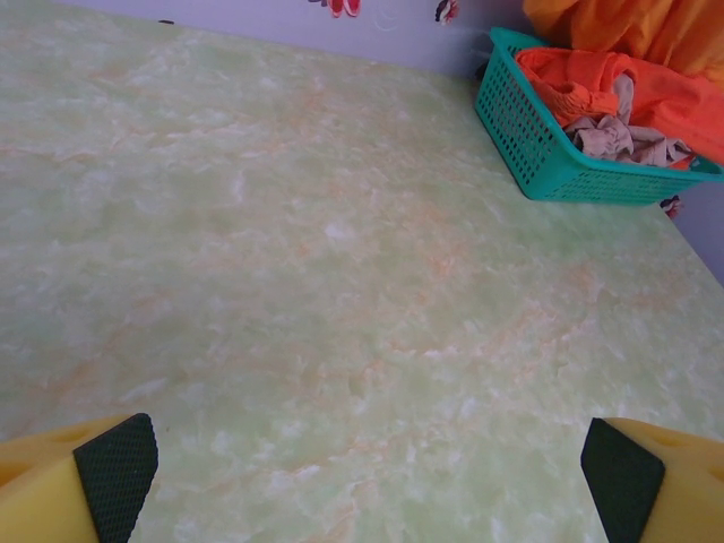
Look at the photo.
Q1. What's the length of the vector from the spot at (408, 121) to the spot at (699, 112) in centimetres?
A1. 38.7

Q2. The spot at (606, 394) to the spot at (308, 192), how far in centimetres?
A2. 37.1

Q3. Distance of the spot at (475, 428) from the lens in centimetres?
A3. 37.6

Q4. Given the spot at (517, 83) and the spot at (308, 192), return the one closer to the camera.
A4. spot at (308, 192)

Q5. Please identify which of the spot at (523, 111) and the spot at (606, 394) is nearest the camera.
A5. spot at (606, 394)

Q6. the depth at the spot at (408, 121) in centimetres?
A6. 59.3

